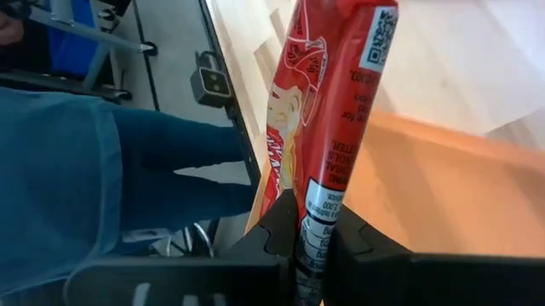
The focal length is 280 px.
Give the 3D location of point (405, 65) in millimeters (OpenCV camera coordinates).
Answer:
(118, -82, 250)

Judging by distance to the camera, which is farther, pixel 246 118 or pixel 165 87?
pixel 165 87

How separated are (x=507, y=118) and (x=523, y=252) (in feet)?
0.31

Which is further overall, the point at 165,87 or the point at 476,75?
the point at 165,87

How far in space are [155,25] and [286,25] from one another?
2491mm

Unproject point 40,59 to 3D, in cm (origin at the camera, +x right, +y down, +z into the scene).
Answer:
(-190.5, -78.1, 220.0)

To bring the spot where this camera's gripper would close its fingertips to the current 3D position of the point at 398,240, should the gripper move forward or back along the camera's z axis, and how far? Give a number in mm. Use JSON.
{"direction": "forward", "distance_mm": 135}

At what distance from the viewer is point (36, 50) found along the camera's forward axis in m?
2.18

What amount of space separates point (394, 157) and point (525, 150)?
9.0 centimetres

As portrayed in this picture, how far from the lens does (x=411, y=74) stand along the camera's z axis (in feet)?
0.81

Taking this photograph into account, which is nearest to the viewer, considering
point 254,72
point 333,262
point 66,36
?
point 333,262

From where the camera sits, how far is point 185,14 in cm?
206.3

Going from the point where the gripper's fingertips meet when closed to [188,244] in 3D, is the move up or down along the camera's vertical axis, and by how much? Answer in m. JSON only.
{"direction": "down", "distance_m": 0.513}

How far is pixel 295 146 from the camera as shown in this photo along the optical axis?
108 mm

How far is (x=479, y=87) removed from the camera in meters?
0.21

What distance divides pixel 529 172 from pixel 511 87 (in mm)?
63

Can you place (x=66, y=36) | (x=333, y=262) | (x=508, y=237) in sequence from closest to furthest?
(x=333, y=262) → (x=508, y=237) → (x=66, y=36)

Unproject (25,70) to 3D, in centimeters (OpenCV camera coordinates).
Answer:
(-196.1, -67.1, 213.5)

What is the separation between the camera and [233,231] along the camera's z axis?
1.51 m

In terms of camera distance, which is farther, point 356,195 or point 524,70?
point 356,195

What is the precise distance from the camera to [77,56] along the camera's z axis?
2196 millimetres

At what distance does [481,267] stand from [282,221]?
1.93 inches

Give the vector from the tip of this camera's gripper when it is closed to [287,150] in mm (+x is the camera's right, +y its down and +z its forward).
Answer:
(-6, -21, 12)

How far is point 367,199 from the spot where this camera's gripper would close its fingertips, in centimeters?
17.6

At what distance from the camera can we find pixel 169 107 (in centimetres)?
210.3

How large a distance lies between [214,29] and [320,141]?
440 mm

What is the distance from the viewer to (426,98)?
23.7 centimetres
